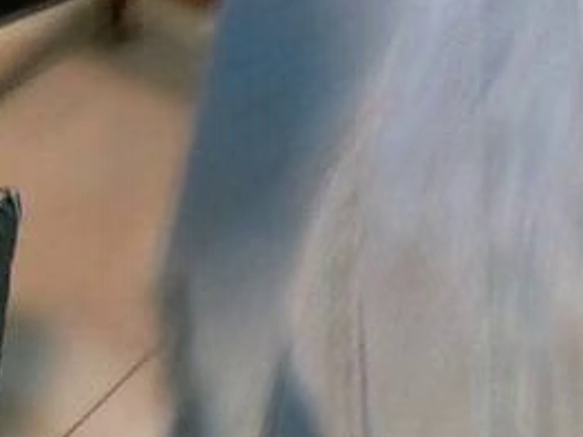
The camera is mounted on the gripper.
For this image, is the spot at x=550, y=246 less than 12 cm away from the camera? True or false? True.
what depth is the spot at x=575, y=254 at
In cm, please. 8.8 cm.
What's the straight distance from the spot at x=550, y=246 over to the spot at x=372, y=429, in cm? 4.1 cm.
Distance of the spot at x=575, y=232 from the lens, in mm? 88 mm.
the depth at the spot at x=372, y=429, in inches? 4.7 in.
